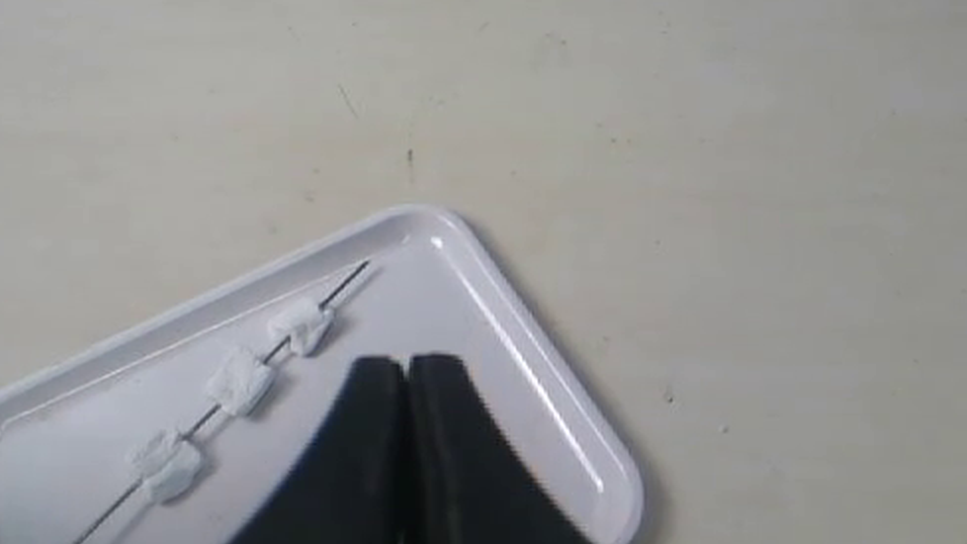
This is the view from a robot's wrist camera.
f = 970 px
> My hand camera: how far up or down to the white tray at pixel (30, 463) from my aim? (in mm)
A correction of 204mm down.
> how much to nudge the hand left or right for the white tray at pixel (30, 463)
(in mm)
It comes to 165mm left.
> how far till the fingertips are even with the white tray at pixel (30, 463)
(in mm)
Around 263mm forward.
